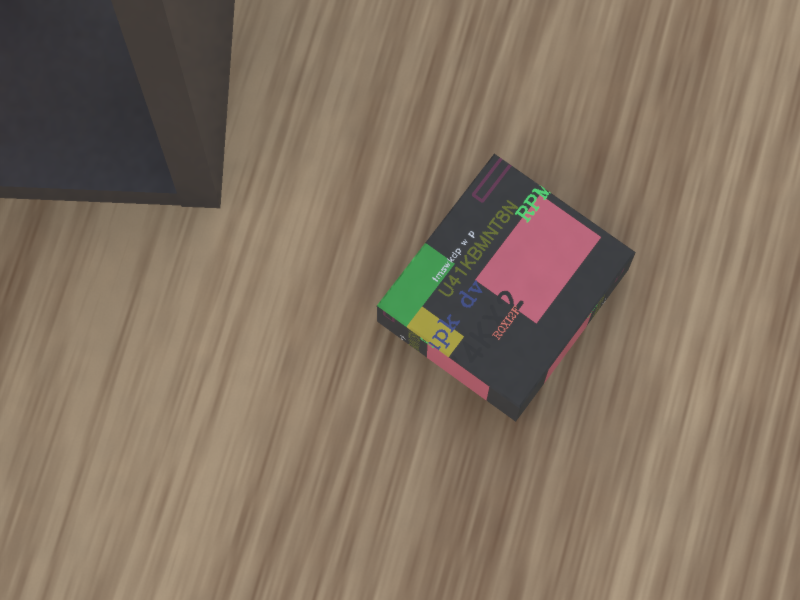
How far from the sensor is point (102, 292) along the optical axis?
835mm

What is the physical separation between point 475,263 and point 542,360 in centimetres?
4.8

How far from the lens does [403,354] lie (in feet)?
2.717

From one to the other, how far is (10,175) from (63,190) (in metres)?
0.023

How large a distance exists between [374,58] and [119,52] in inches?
4.30

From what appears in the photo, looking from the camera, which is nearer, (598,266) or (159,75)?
(159,75)

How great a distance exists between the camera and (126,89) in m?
0.841

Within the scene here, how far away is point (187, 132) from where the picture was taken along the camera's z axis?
753 millimetres

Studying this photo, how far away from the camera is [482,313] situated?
0.804 m

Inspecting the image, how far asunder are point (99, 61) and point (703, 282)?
271 mm

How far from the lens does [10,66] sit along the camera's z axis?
84.3 centimetres

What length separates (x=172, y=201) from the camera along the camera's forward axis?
2.755 ft

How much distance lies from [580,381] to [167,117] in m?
0.209

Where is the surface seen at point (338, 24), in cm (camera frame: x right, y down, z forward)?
(-2.7, -12.0, 86.6)

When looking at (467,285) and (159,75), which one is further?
(467,285)

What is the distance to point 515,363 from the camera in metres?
0.798

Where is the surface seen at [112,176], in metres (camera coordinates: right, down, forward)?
(-0.120, -0.051, 0.831)

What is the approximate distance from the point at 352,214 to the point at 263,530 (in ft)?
0.456

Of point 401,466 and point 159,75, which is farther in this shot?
point 401,466

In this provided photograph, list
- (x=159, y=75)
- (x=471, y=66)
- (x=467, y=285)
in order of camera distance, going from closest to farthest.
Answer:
(x=159, y=75), (x=467, y=285), (x=471, y=66)

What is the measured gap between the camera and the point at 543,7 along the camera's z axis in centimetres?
86.8

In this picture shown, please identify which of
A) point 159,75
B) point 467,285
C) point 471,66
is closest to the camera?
point 159,75

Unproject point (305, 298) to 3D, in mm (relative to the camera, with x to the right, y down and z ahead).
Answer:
(-40, -1, 834)
